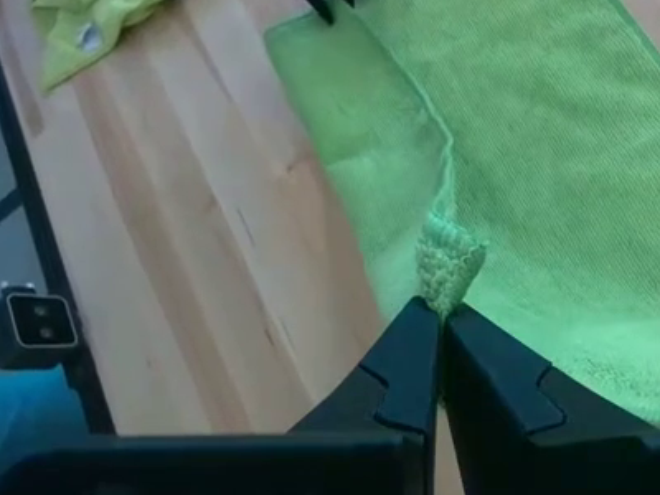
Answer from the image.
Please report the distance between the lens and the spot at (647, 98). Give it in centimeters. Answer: 28.1 centimeters
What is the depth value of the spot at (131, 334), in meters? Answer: 0.406 meters
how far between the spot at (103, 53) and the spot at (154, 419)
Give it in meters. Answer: 0.309 meters
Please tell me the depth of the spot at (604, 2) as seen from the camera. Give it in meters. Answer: 0.304 meters
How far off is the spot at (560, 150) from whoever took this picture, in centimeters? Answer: 29.6 centimeters
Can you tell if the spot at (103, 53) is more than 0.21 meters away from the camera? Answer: yes
